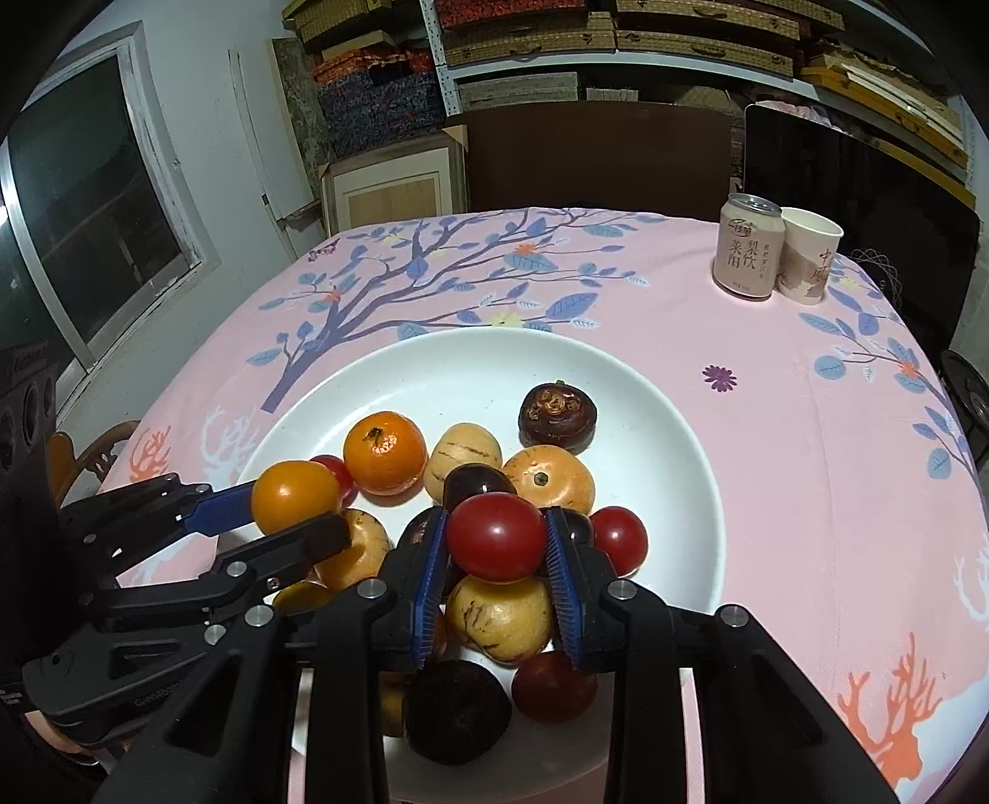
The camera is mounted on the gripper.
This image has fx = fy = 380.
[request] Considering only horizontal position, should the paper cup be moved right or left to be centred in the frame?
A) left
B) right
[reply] A
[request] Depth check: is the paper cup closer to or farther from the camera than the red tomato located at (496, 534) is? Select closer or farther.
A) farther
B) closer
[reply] A
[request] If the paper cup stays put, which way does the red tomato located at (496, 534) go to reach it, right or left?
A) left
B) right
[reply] B
